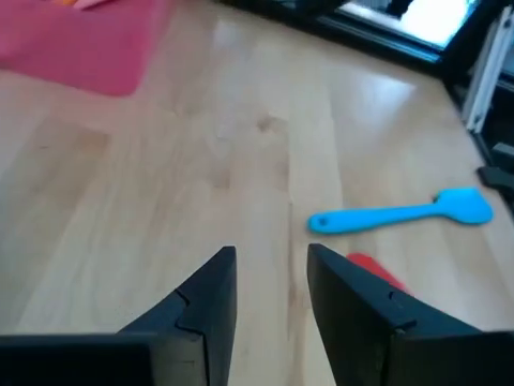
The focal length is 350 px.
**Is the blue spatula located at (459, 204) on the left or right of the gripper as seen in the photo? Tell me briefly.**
That's right.

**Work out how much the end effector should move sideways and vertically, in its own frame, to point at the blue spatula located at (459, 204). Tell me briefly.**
You'd move 194 millimetres right and 59 millimetres down.

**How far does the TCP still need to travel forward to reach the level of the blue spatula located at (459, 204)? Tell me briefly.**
Approx. 199 millimetres.

